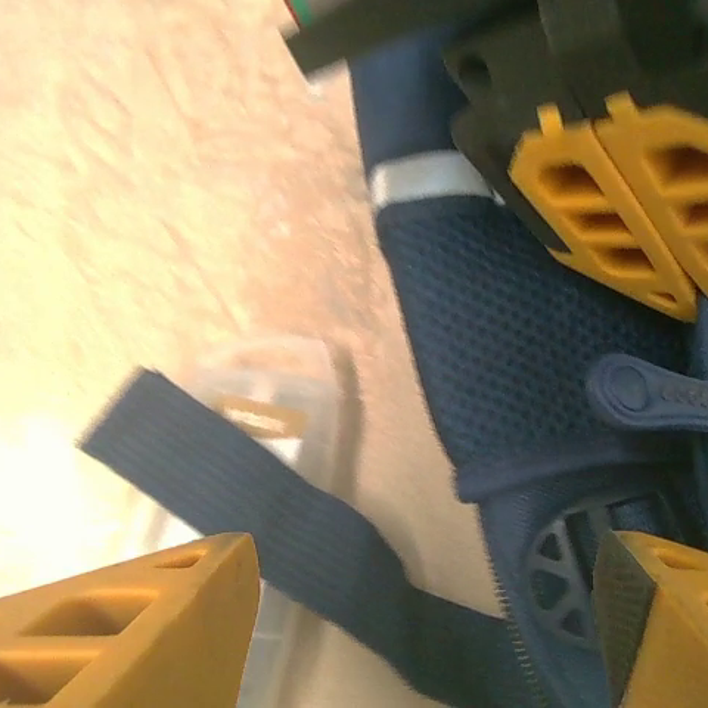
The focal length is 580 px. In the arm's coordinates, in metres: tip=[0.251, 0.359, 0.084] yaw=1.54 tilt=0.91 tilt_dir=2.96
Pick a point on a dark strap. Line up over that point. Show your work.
Dark strap: at (252, 487)
Going straight down, the gripper lands at: (390, 578)
Gap right in the image ≈ -0.035 m
Gap up in the image ≈ 0.018 m
Image right, in the arm's axes = (cos(yaw), sin(yaw)) = (cos(1.54), sin(1.54)) = (0.031, 1.000)
Image up, in the arm's axes = (-sin(yaw), cos(yaw)) = (-1.000, 0.031)
Move = gap right · image right + gap up · image up = -0.035 · (0.031, 1.000) + 0.018 · (-1.000, 0.031) = (-0.019, -0.034) m
New position = tip + move = (0.251, 0.359) + (-0.019, -0.034) = (0.232, 0.325) m
Length of the move = √((-0.019)² + (-0.034)²) = 0.039 m
Lined up before the move (within 0.02 m)? 0.039 ≥ 0.02, so no
